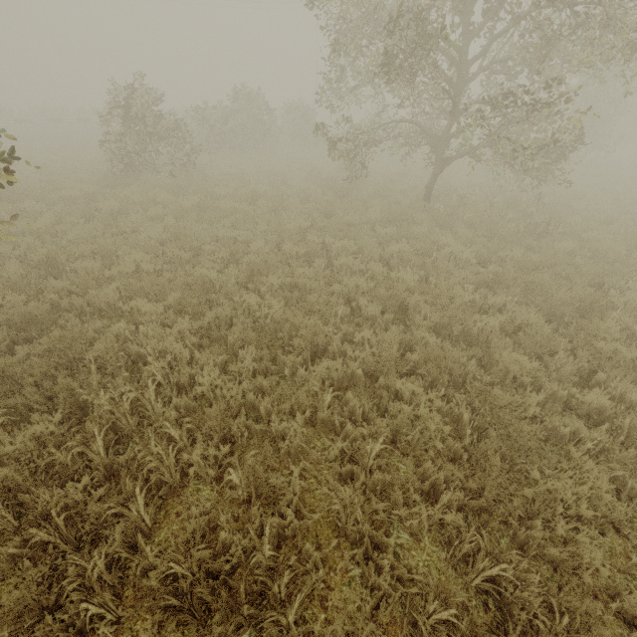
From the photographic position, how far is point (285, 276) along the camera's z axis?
22.0 feet

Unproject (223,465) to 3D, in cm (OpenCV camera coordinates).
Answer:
(-113, 174, 378)

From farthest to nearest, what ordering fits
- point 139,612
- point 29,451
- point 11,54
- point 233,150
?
1. point 11,54
2. point 233,150
3. point 29,451
4. point 139,612

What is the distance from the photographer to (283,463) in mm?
3820

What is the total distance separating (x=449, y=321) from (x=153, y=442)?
5.03 metres

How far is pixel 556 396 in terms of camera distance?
456cm

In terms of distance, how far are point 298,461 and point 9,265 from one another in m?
7.03

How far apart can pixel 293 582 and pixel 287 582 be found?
1.43ft

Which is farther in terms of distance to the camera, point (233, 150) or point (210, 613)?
point (233, 150)

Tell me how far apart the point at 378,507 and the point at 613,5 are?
398 inches

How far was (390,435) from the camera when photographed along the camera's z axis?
3949 mm

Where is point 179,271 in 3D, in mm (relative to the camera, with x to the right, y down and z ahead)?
(-3007, -1024, 6898)

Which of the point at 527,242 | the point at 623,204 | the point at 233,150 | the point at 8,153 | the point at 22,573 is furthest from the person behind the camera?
the point at 233,150

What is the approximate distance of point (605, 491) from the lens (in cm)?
318

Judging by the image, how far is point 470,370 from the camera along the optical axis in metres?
4.82

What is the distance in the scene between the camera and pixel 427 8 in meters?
7.20

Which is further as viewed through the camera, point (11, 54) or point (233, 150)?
point (11, 54)

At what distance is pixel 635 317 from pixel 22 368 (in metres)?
10.6

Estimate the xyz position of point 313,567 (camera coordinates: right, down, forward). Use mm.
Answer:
(-51, 2342, 2992)

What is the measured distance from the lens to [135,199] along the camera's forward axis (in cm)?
1089

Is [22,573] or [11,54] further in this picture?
[11,54]

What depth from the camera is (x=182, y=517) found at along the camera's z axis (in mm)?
3244

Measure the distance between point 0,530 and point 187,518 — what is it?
181 cm
